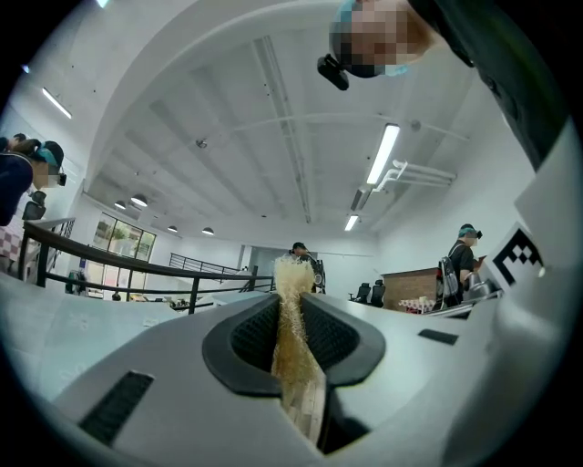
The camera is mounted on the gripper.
Q1. Estimate the camera's range to the surface at (377, 124).
A) 1.65 m
B) 0.96 m
A1. A) 1.65 m

Q2. Say the depth of the surface at (415, 224).
A) 5.48 m
B) 2.92 m
C) 19.27 m
D) 10.28 m
A2. B) 2.92 m

Q3. Checking: how far is the surface at (379, 285) from my camera right now?
A) 1.83 m
B) 3.79 m
A3. B) 3.79 m

